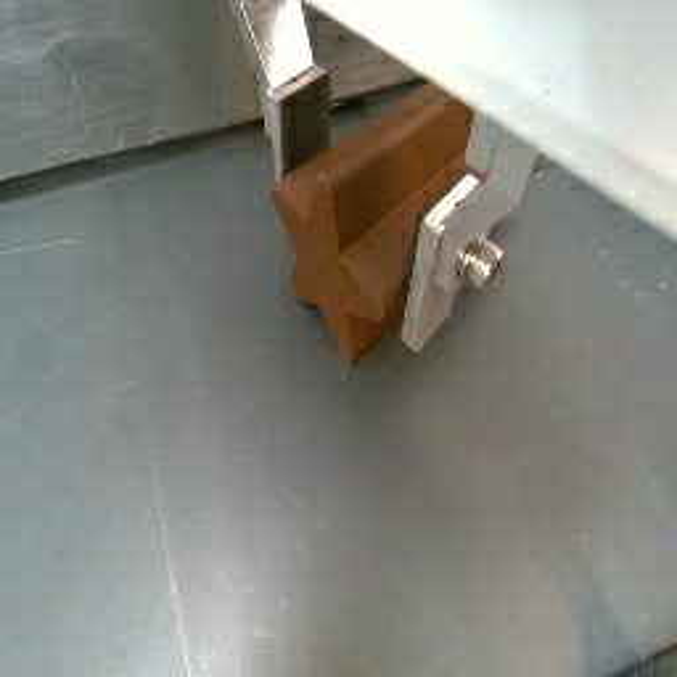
Q1. So is point (559, 522) further from the camera than 3 inches, would you say? Return JSON.
A1. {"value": true}

Q2. which one closer to camera, point (152, 268) or point (556, 435)? Return JSON.
A2. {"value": "point (556, 435)"}

Q3. Is point (437, 257) at less than 2 inches from the camera? Return JSON.
A3. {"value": false}

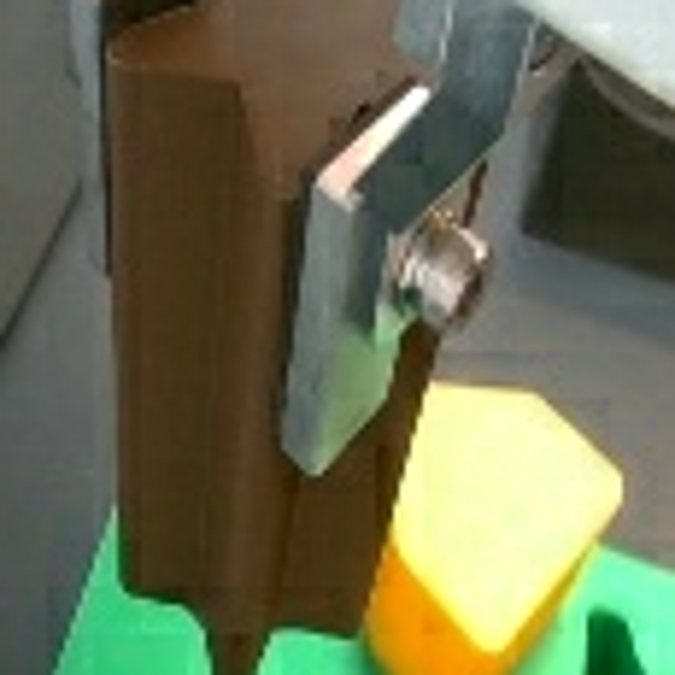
Q4. So is point (137, 630) further from the camera than 6.7 inches, would you say? Return JSON.
A4. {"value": true}

Q5. which one closer to camera, point (38, 96) or point (343, 660)? Return JSON.
A5. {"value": "point (343, 660)"}

Q6. Is point (372, 542) at less than 9 inches from the camera? Return JSON.
A6. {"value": true}

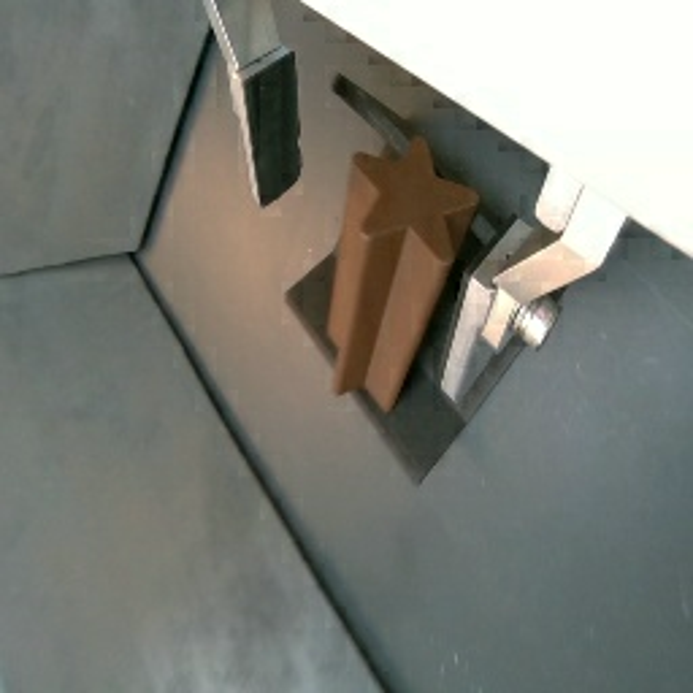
Q7. So is point (220, 71) further from the camera than 7.3 inches, would you say? Return JSON.
A7. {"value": true}

Q8. which one closer to camera, point (220, 66) or point (150, 272)? Return JSON.
A8. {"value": "point (220, 66)"}

Q9. Is point (661, 312) at less than 10 inches from the camera? Return JSON.
A9. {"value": true}

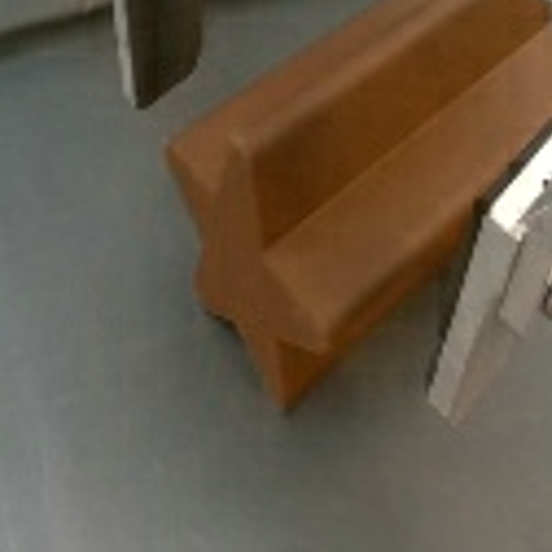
Q10. So is point (225, 168) further from the camera than 3 inches, would you say? Return JSON.
A10. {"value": true}

Q11. which one closer to camera, point (155, 225) or point (457, 484)? Return JSON.
A11. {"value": "point (457, 484)"}

Q12. Is point (479, 339) at less than 11 inches from the camera? Return JSON.
A12. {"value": true}

